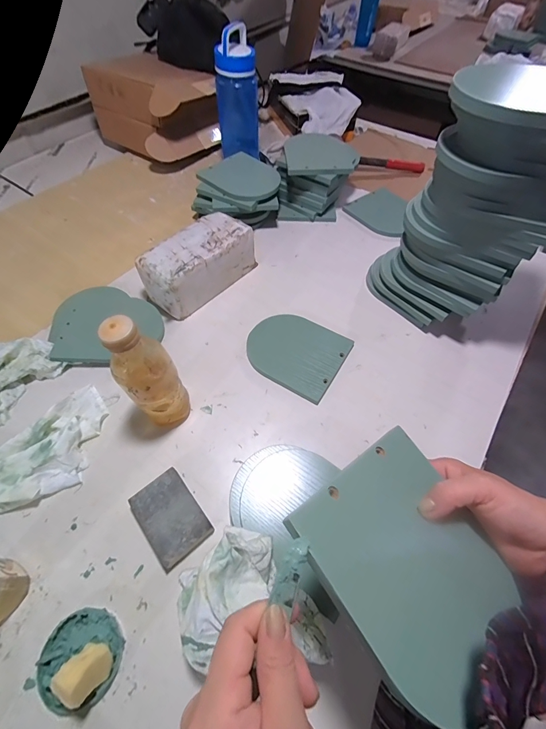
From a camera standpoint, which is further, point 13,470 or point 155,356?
point 13,470

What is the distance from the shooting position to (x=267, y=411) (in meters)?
0.52

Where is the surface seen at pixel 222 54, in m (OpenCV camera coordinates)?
(-0.114, -0.695, 0.718)

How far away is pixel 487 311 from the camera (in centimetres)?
63.3

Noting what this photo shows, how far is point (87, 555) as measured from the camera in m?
0.41

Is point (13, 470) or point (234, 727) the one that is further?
point (13, 470)

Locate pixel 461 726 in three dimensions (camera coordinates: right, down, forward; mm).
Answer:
(109, 210, 185)

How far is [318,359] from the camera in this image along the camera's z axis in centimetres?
56.2

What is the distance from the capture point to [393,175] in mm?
947

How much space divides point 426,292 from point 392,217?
12.92 inches

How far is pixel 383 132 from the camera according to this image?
3.708ft

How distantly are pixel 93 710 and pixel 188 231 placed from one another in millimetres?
668

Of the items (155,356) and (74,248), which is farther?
(74,248)

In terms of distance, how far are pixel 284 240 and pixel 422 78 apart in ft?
4.77

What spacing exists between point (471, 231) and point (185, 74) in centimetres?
87.6

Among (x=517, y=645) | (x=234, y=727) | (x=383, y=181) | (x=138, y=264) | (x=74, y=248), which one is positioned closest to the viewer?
(x=234, y=727)

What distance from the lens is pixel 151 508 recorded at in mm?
415

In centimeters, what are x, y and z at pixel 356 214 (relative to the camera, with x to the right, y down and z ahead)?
(21.1, -37.9, 81.1)

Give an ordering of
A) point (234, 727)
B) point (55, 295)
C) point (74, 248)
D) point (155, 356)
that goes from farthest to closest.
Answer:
point (74, 248) → point (55, 295) → point (155, 356) → point (234, 727)

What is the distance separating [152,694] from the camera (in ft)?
1.11

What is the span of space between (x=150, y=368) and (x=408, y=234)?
446mm

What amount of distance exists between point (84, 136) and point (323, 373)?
3.794ft

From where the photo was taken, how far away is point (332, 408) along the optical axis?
0.52m
